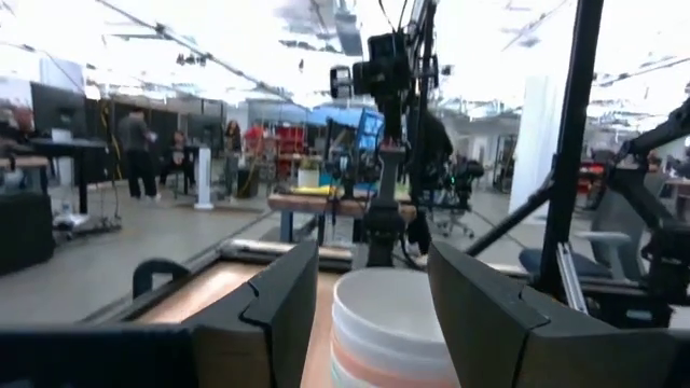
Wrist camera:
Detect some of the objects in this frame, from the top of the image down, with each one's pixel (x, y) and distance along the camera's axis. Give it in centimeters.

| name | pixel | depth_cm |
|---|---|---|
| black monitor | [52, 107] | 388.1 |
| black monitor | [202, 128] | 527.3 |
| black standing desk | [76, 149] | 371.9 |
| black standing desk | [191, 151] | 534.7 |
| white plant pot | [306, 178] | 218.4 |
| wooden workbench | [287, 204] | 180.1 |
| black office chair | [615, 235] | 187.1 |
| wooden workbench | [216, 282] | 68.5 |

